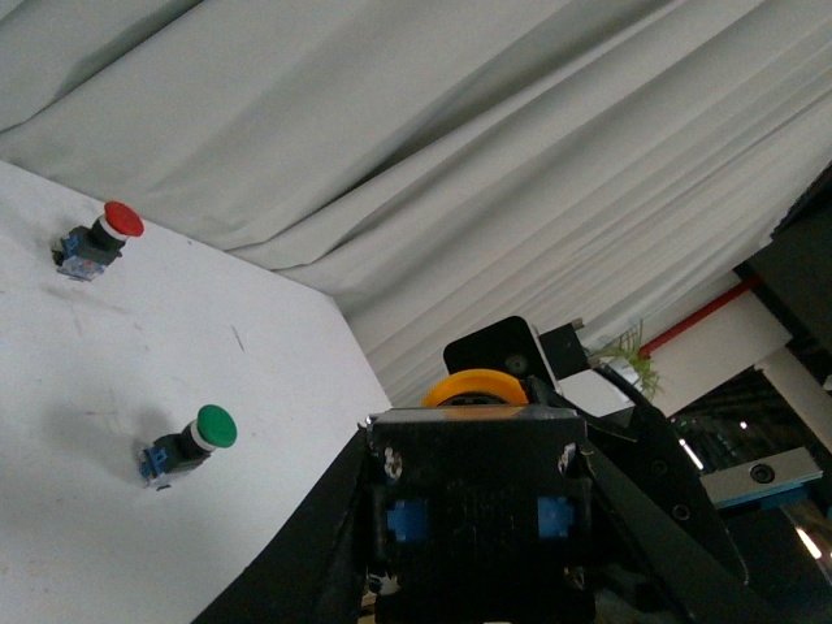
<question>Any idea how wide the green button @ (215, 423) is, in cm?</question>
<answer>3.8 cm</answer>
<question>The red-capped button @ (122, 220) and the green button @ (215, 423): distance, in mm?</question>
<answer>205 mm</answer>
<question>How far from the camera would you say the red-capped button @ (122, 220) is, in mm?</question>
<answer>459 mm</answer>
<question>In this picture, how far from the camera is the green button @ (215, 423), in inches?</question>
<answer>16.1 in</answer>
